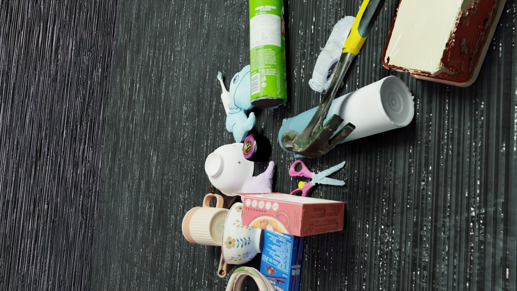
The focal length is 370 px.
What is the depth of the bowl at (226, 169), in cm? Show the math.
Edges: (216, 148), (241, 192)
Real size: about 10.5 cm
Size in the image = sqrt((241 - 216)^2 + (192 - 148)^2) = 51 px
Distance = focal length * real size / size in the image = 370 * 10.5 / 51 = 76.2 cm
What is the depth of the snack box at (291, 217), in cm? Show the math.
Edges: (242, 208), (343, 222)
Real size: about 14.9 cm
Size in the image = sqrt((343 - 242)^2 + (222 - 208)^2) = 102 px
Distance = focal length * real size / size in the image = 370 * 14.9 / 102 = 54.0 cm
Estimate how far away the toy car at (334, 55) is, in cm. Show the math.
Edges: (346, 16), (317, 92)
Real size: about 12.4 cm
Size in the image = sqrt((346 - 317)^2 + (92 - 16)^2) = 81 px
Distance = focal length * real size / size in the image = 370 * 12.4 / 81 = 56.6 cm
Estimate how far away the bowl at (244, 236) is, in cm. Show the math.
Edges: (242, 203), (236, 265)
Real size: about 11.4 cm
Size in the image = sqrt((242 - 236)^2 + (265 - 203)^2) = 62 px
Distance = focal length * real size / size in the image = 370 * 11.4 / 62 = 68.0 cm
